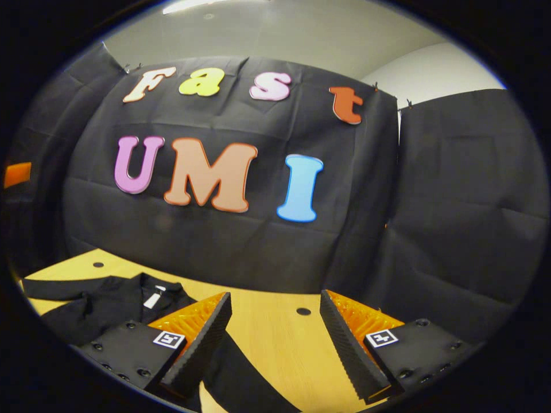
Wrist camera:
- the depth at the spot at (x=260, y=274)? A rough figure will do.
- 0.76 m
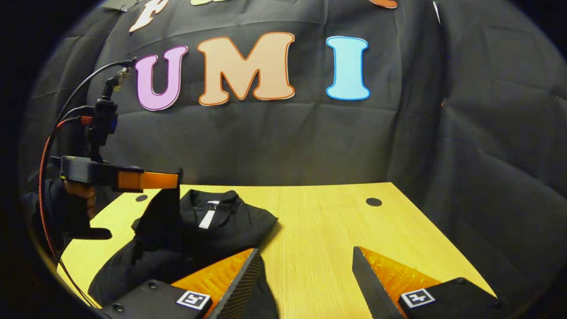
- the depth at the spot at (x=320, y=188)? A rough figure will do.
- 0.71 m
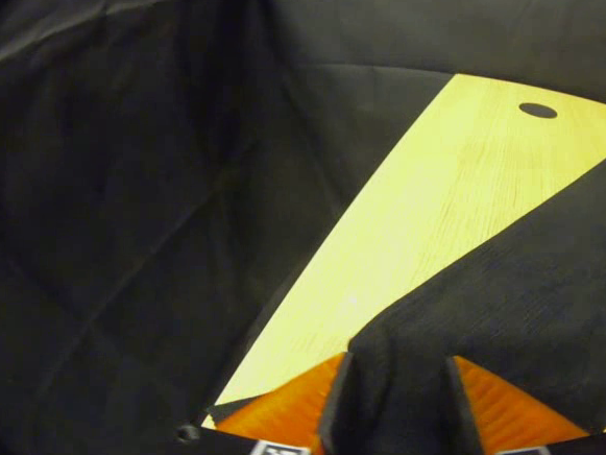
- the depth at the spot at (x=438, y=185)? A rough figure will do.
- 0.21 m
